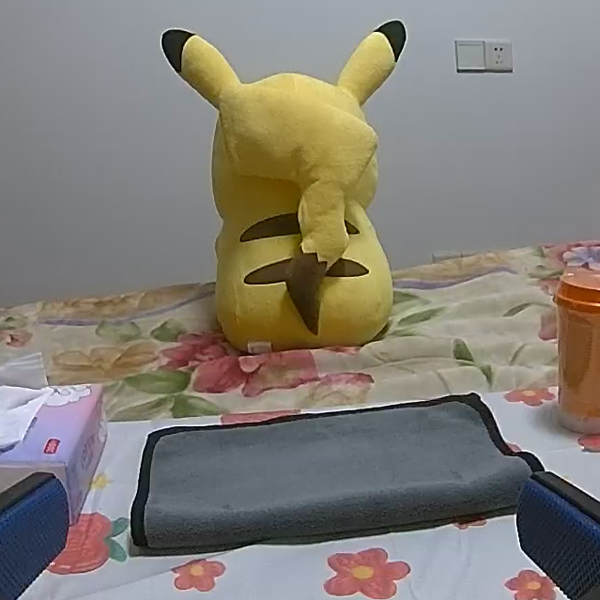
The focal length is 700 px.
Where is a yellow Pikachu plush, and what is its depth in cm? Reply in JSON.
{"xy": [303, 271], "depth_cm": 82.9}
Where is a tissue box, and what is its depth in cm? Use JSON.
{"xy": [64, 440], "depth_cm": 49.8}
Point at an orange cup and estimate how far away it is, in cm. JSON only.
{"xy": [596, 305], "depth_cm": 55.1}
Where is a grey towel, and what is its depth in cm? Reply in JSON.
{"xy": [335, 474], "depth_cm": 52.7}
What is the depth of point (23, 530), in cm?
11.5
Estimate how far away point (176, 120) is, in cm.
176.9
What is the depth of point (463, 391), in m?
0.745
